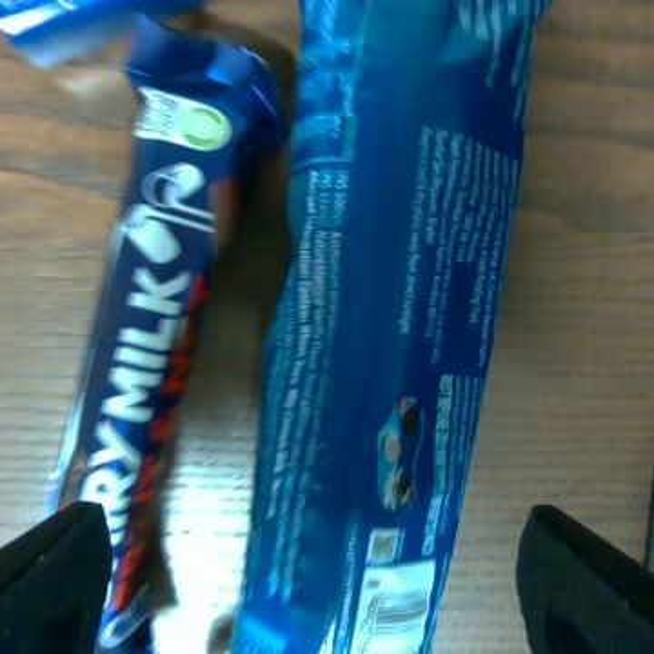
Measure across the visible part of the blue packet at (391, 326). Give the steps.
Real size ~ 4.3 cm
Edge pixels: (277, 314), (491, 338)
Apparent size = sqrt((491 - 277)**2 + (338 - 314)**2) = 215 px
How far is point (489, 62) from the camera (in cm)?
11.0
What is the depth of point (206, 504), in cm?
15.1
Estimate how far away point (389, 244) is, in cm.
10.7
